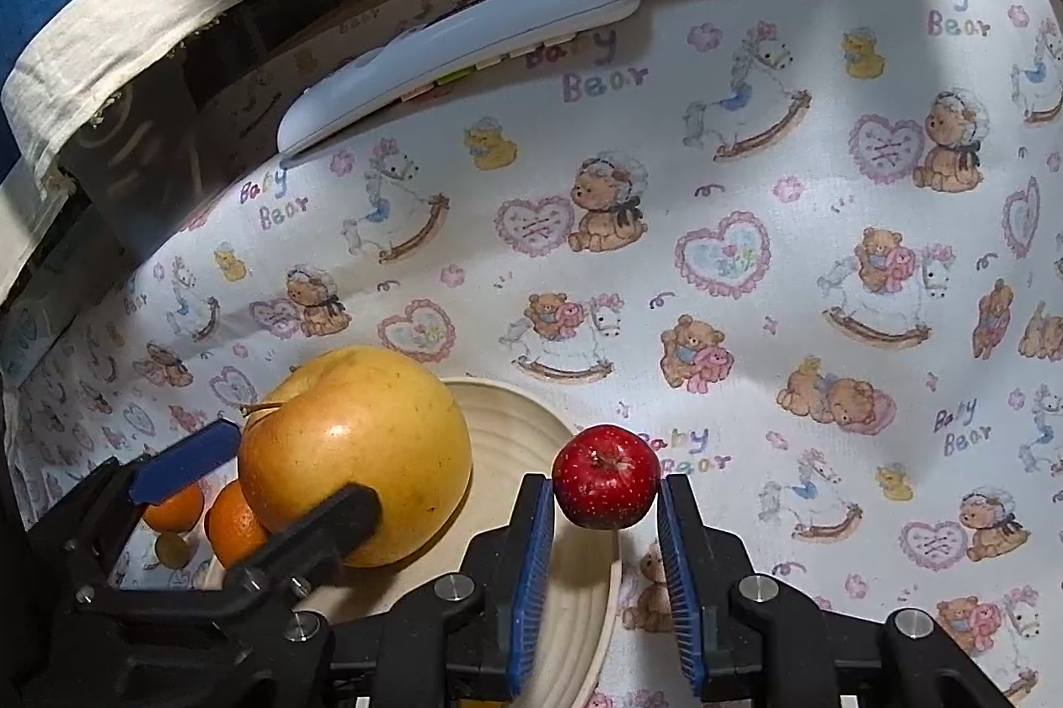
**Question:** To centre the orange at x=232, y=526 by extending the frame, which side should I extend, left or right?
**Answer:** left

**Question:** If the image were cropped to keep only x < width / 2, would the orange at x=232, y=526 be cut out?
**Answer:** no

